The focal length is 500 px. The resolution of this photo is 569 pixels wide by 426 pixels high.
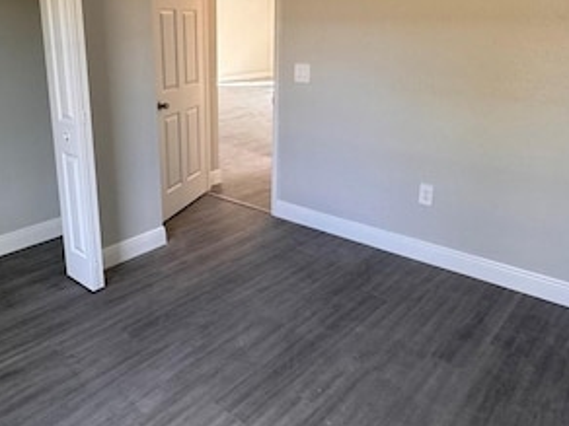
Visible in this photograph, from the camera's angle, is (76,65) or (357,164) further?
(357,164)

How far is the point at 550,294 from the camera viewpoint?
3.18m

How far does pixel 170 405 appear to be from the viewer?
7.32 feet

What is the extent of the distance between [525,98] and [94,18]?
255 centimetres

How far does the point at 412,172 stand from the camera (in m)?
3.48

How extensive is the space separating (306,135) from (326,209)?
60cm

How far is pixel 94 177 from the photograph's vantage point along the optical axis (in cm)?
277

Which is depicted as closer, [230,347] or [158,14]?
[230,347]

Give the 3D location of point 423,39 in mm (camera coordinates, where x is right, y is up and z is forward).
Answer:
(860, 1114, 3161)

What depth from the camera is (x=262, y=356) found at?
2.57m

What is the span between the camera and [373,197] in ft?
12.2

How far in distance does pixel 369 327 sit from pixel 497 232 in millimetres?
1065

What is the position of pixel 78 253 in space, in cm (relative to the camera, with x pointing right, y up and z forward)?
(-127, -23, 301)

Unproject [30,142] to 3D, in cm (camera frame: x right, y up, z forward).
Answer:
(-182, 51, 337)

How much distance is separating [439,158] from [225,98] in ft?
23.7

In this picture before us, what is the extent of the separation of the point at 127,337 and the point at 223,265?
93cm

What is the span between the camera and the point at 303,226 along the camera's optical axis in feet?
13.5

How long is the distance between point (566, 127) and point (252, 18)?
1152 centimetres

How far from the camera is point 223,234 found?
3.92 m

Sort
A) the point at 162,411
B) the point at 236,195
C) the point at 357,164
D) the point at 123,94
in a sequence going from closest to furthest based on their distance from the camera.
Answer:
the point at 162,411 → the point at 123,94 → the point at 357,164 → the point at 236,195

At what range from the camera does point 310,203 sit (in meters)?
4.05

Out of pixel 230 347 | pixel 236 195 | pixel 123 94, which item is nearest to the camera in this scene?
pixel 230 347

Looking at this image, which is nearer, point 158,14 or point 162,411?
point 162,411
